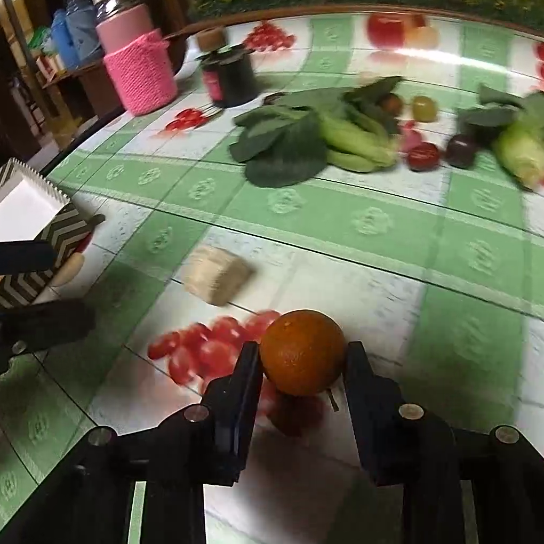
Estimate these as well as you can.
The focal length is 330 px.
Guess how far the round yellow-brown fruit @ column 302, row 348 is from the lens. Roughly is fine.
Around 104 millimeters.
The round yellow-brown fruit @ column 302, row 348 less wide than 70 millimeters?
Yes.
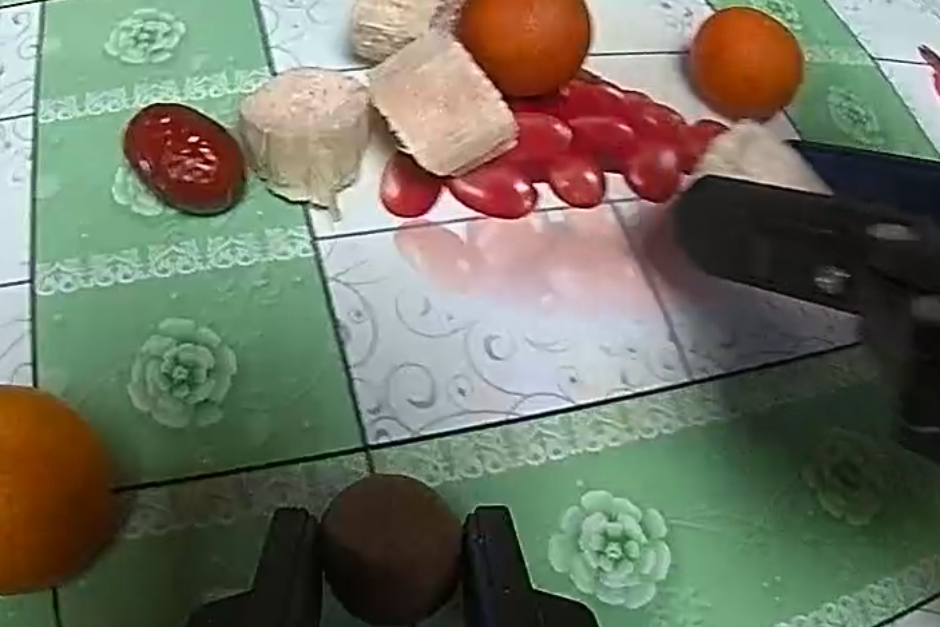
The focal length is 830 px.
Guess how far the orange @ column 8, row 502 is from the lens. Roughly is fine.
Around 106 millimeters.
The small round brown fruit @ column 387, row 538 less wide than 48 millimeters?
Yes.
